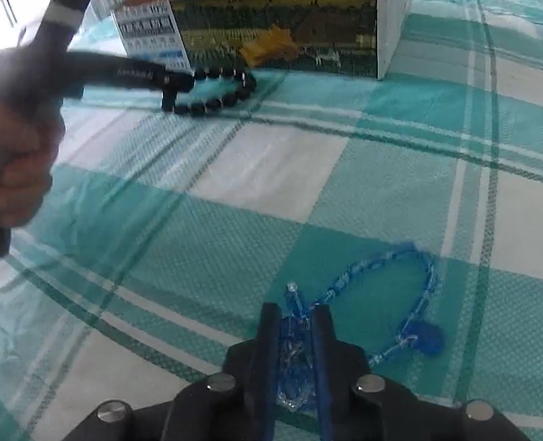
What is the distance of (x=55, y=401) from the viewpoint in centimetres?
14.2

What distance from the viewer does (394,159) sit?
208mm

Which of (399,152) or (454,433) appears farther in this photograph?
(399,152)

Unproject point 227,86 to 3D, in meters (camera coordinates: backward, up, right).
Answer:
(-0.295, 0.117, -0.040)

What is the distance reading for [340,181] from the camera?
204 mm

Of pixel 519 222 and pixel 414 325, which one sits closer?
pixel 414 325

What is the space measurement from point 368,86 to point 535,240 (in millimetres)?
174

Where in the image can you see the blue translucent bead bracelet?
[381,282]

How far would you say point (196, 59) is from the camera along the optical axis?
12.47 inches

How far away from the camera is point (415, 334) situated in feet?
0.459

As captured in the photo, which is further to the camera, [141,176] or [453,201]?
[141,176]

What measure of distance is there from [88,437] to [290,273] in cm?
12.5

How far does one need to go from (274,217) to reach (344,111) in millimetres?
105

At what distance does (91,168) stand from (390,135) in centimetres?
22.6

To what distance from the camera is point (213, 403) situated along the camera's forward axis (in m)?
0.072

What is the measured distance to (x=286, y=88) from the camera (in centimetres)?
27.6

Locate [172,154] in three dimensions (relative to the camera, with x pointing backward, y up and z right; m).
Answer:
(-0.247, 0.047, -0.072)

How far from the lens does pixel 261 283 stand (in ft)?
0.557
